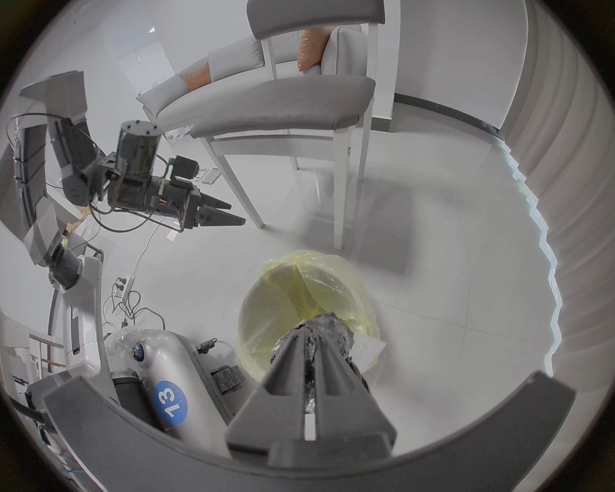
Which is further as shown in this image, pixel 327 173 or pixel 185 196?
pixel 327 173

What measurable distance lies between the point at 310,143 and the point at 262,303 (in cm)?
31.1

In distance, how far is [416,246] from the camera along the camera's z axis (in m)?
0.536

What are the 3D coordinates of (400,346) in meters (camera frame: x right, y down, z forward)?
(0.277, 0.294, 0.407)

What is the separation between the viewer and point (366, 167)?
752 millimetres

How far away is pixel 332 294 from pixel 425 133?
130.1 cm

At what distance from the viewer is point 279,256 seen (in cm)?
59.8

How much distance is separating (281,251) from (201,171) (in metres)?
0.916

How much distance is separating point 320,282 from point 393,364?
365 mm

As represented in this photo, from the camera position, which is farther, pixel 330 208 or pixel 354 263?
pixel 330 208

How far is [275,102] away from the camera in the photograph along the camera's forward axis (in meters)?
0.245

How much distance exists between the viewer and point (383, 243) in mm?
562

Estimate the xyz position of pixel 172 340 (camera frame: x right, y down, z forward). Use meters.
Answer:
(-0.319, 0.221, 0.293)

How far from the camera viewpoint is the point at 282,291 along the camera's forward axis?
34.3cm

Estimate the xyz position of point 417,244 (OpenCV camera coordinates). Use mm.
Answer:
(404, -7, 538)

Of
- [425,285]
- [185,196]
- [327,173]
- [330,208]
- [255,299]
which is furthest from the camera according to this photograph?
[327,173]

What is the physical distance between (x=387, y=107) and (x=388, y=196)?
2.121 feet

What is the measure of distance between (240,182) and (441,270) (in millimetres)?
1003

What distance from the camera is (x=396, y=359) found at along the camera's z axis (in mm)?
392

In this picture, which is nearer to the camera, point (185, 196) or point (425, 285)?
point (185, 196)

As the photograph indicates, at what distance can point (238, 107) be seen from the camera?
0.273 meters

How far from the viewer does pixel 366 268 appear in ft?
1.748

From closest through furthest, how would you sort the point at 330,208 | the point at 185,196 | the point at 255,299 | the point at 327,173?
the point at 185,196, the point at 255,299, the point at 330,208, the point at 327,173
